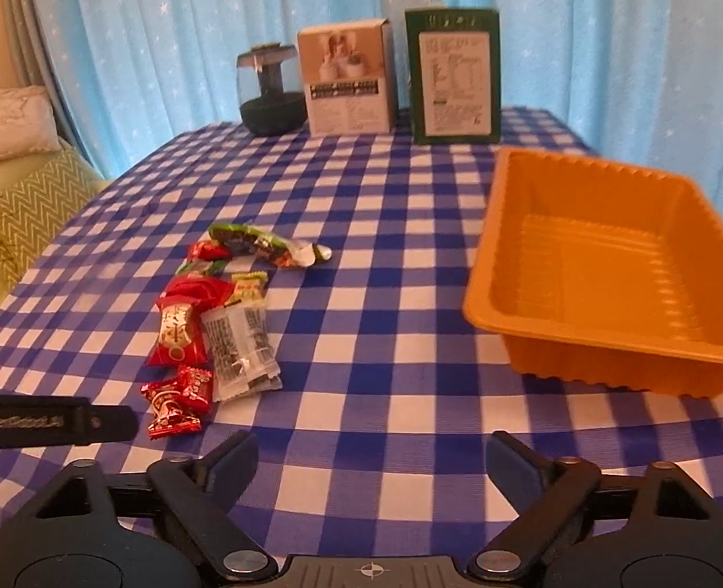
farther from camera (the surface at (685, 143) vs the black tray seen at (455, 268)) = Can't see any black tray.
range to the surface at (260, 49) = 650 mm.
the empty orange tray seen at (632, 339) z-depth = 187 mm.
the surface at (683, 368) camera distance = 199 mm.
